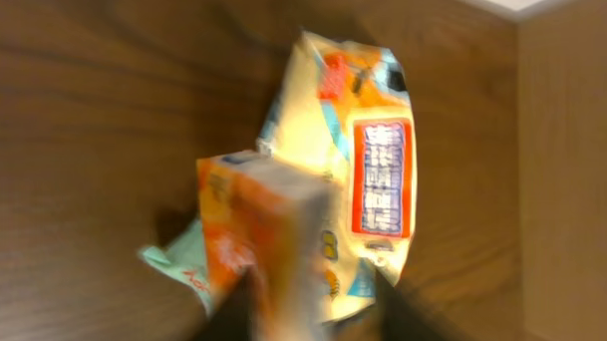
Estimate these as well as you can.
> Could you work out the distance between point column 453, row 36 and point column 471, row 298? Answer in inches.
roughly 11.6in
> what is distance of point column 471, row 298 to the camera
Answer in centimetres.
roughly 36.8cm
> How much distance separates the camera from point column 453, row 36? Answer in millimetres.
roughly 345mm
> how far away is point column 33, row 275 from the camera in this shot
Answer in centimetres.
roughly 17.1cm
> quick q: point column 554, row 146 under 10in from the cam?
no
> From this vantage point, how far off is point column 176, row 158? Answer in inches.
roughly 8.2in
